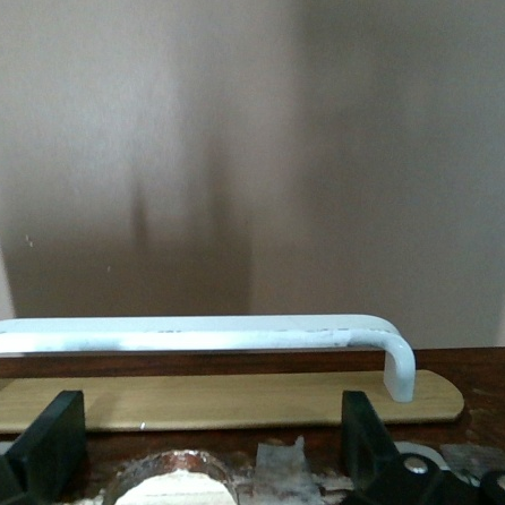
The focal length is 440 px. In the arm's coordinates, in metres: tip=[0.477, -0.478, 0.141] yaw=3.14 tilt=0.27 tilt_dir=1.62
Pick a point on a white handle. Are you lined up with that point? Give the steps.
White handle: at (24, 335)
Where the gripper would land: (215, 400)
Offset right in the picture ≈ -0.067 m
Offset up in the picture ≈ 0.029 m
Picture right, in the arm's axes = (cos(yaw), sin(yaw)) = (cos(3.14), sin(3.14)) = (-1.000, 0.002)
Picture up, in the arm's axes = (-sin(yaw), cos(yaw)) = (-0.002, -1.000)
Move = offset right × picture right + offset up × picture up = -0.067 × (-1.000, 0.002) + 0.029 × (-0.002, -1.000) = (0.067, -0.029) m
Goal = tip + move = (0.477, -0.478) + (0.067, -0.029) = (0.544, -0.507) m
Distance to move = √(0.067² + (-0.029)²) = 0.073 m
Lined up (within 0.02 m)? 0.073 ≥ 0.02, so no
